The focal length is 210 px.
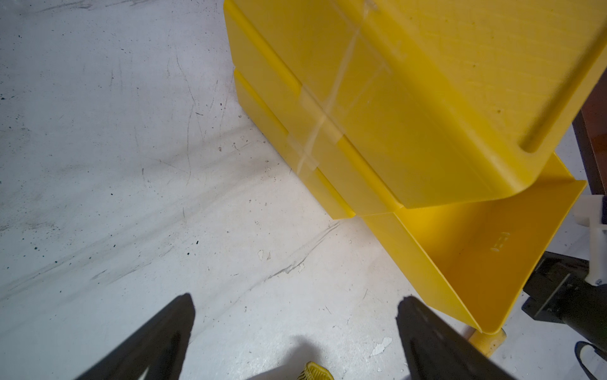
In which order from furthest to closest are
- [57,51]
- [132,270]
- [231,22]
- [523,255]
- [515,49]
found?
1. [57,51]
2. [132,270]
3. [523,255]
4. [231,22]
5. [515,49]

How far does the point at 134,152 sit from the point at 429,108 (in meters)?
0.321

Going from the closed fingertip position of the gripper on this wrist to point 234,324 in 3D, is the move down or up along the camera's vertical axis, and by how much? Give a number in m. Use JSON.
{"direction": "down", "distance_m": 0.103}

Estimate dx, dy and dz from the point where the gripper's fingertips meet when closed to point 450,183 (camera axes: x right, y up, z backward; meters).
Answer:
(0.075, 0.052, -0.010)

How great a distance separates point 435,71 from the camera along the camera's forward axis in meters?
0.090

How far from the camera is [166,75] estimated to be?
0.977 feet

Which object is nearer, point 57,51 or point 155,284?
point 155,284

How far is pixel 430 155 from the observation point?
104mm

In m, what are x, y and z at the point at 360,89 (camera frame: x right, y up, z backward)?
(0.033, 0.048, -0.113)

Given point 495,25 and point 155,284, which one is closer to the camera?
point 495,25

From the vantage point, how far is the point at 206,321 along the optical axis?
252 mm

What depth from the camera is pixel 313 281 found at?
11.07 inches

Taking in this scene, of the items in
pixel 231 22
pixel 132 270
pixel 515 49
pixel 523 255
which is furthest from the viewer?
pixel 132 270

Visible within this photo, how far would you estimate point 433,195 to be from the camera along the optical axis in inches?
4.67

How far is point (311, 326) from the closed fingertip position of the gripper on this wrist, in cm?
21.0

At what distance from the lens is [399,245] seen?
193 millimetres

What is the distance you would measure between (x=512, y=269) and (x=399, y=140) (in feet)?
0.589

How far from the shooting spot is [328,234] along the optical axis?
296mm

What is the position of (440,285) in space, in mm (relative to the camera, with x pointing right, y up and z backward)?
(119, -77, -179)

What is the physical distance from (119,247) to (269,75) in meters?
0.251

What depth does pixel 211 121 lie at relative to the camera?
0.297 meters

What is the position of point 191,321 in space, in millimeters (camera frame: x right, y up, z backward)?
(-47, -56, -94)

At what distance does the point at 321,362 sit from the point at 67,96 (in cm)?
44.9

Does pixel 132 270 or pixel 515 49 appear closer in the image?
pixel 515 49

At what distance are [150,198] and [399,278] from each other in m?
0.347

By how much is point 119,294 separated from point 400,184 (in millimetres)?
309

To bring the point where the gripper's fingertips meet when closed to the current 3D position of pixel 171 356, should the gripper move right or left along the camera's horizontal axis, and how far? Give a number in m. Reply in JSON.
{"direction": "left", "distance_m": 0.048}
